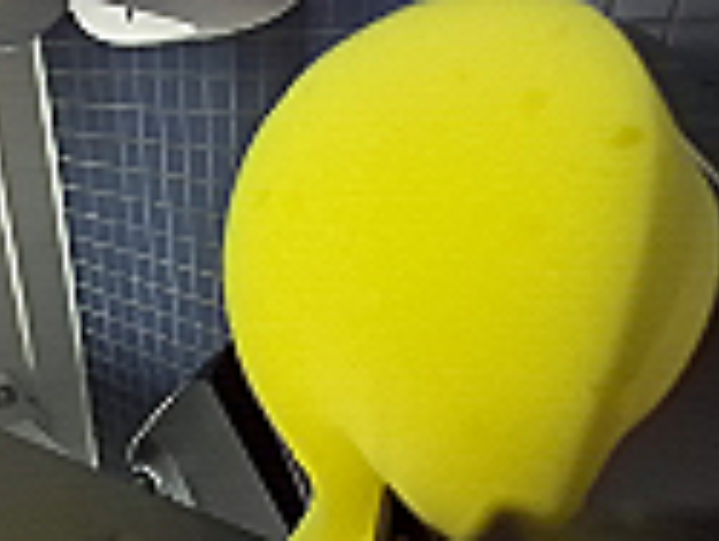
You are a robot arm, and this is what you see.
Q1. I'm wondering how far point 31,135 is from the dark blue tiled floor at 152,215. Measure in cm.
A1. 32 cm

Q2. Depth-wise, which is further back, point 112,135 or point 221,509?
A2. Point 112,135

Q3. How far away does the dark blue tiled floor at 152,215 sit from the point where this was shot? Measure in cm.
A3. 87 cm

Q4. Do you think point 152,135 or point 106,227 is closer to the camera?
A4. Point 152,135

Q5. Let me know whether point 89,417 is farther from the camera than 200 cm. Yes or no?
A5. No

